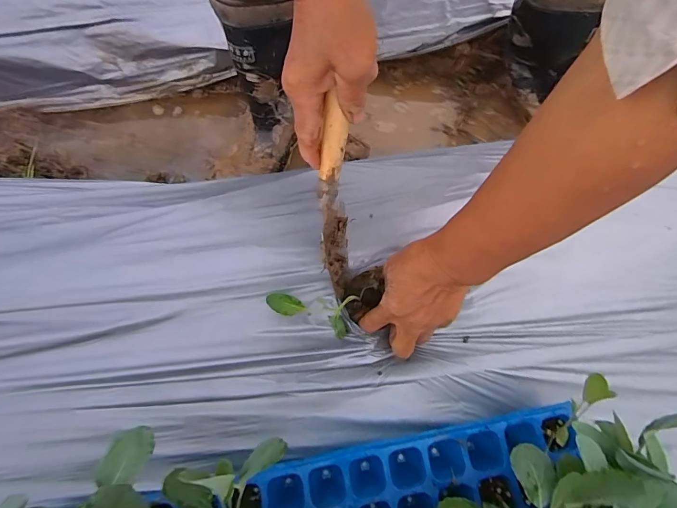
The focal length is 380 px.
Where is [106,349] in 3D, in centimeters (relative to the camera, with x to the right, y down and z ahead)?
(-23.5, 9.7, 39.1)

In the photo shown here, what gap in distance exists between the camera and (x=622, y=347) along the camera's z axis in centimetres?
40.2

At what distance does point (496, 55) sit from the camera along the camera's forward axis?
71.1 centimetres

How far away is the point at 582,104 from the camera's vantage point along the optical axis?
0.651 ft

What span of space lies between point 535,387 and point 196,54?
71.7 centimetres

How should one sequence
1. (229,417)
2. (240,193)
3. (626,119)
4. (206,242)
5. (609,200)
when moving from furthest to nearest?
(240,193)
(206,242)
(229,417)
(609,200)
(626,119)

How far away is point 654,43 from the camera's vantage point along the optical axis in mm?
155

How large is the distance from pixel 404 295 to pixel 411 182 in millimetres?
189

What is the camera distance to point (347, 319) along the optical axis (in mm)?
410

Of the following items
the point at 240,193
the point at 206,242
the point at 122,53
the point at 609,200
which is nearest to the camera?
the point at 609,200

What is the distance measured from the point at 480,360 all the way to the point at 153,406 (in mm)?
339

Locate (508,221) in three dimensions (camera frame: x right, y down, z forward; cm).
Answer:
(11.1, -2.1, 24.6)

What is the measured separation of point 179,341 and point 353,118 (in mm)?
284

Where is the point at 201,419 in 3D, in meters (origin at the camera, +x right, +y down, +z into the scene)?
(-0.136, 0.164, 0.380)

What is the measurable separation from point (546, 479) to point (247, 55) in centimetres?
56.2

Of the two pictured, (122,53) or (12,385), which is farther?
(122,53)

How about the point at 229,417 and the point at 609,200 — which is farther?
the point at 229,417

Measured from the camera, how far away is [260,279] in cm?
42.4

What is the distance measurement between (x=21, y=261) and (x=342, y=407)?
15.12 inches

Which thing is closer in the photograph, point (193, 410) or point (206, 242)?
point (193, 410)

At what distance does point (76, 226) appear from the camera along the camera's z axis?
1.452 feet

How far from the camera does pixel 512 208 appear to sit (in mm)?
240

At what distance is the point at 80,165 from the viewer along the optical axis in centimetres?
66.3
